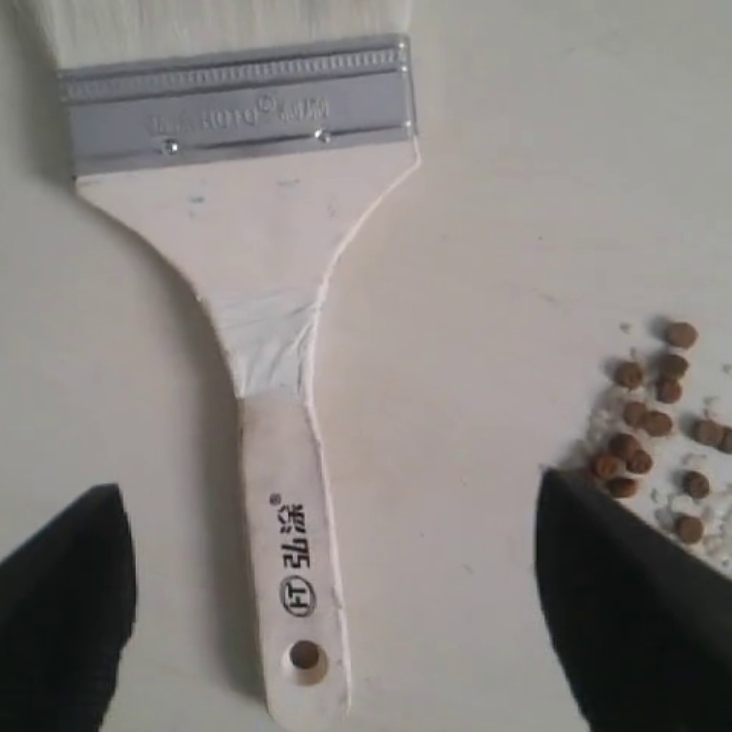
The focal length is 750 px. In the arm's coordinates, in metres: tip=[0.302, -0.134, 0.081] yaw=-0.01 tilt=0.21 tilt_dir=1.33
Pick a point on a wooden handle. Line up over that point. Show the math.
Wooden handle: at (304, 648)
Where the gripper would land: (313, 394)
Gap right in the image ≈ -0.003 m
Gap up in the image ≈ -0.074 m
Image right, in the arm's axes = (cos(yaw), sin(yaw)) = (cos(-0.01), sin(-0.01)) = (1.000, -0.010)
Image up, in the arm's axes = (-sin(yaw), cos(yaw)) = (0.010, 1.000)
Move = gap right × image right + gap up × image up = -0.003 × (1.000, -0.010) + (-0.074) × (0.010, 1.000) = (-0.004, -0.074) m
Goal = tip + move = (0.302, -0.134) + (-0.004, -0.074) = (0.298, -0.208) m
Distance to move = √((-0.004)² + (-0.074)²) = 0.074 m
Already lined up (within 0.02 m)? 0.074 ≥ 0.02, so no
